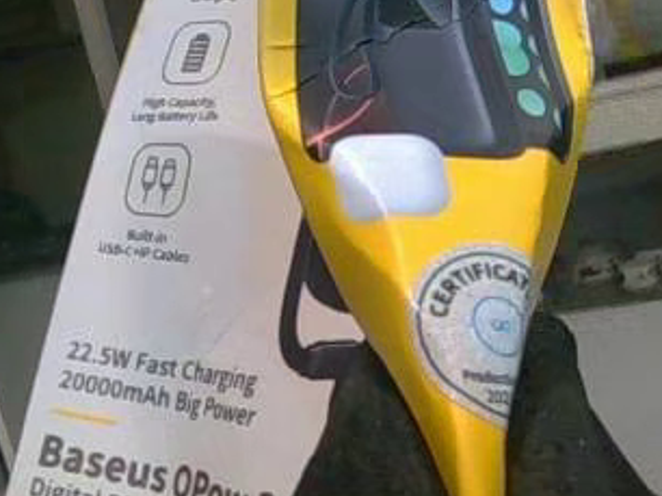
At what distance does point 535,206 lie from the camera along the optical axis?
0.078 meters

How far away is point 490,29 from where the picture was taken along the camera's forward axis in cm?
9.0

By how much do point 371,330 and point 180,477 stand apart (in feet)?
0.208

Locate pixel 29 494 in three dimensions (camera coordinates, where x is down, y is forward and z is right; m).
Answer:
(0.038, 0.137, -0.047)

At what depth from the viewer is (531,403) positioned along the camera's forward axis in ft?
0.236

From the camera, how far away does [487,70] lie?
8.7 centimetres

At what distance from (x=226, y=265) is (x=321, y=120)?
51 mm

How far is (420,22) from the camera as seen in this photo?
0.299ft

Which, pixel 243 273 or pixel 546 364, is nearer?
pixel 546 364

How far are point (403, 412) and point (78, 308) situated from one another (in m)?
0.084

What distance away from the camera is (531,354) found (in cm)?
7.7

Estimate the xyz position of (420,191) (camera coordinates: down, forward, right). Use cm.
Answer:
(-0.5, 7.9, 0.8)

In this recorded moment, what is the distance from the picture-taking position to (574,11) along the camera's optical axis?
94 mm

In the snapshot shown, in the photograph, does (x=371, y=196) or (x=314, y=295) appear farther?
(x=314, y=295)

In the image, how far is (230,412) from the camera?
12.8cm

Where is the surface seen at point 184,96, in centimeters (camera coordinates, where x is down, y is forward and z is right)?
(-2.4, 14.5, -2.3)

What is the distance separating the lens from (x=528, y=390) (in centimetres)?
7.3

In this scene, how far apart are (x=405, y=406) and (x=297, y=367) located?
0.050 metres

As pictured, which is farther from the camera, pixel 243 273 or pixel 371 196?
pixel 243 273

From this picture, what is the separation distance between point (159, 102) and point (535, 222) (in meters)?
0.086
